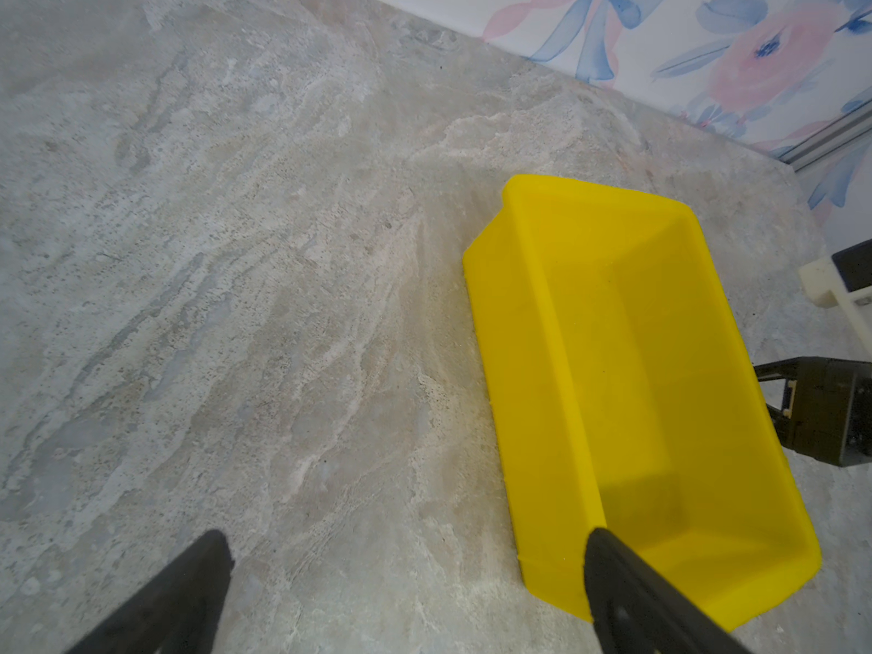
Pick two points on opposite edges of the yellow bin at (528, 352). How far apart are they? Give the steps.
Physical size ≈ 18.0 cm
Opposite edges: (495, 427), (756, 378)
Apparent size = sqrt((756 - 495)^2 + (427 - 378)^2) = 266 px
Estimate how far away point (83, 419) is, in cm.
17.3
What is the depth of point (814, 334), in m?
0.419
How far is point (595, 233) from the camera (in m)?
0.282
